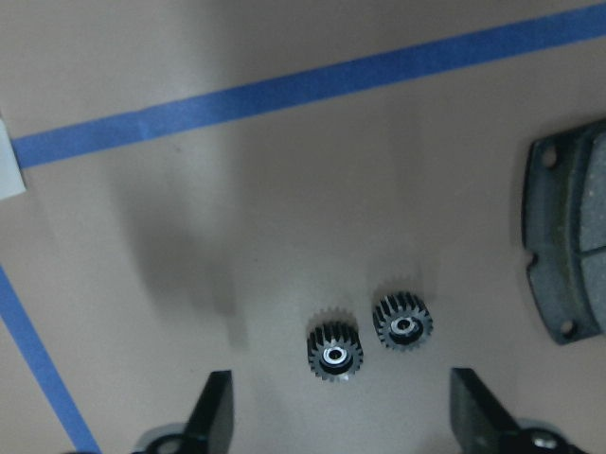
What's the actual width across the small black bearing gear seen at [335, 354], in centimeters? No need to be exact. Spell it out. Two centimetres
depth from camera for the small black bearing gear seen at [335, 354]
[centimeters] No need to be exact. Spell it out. Eighteen centimetres
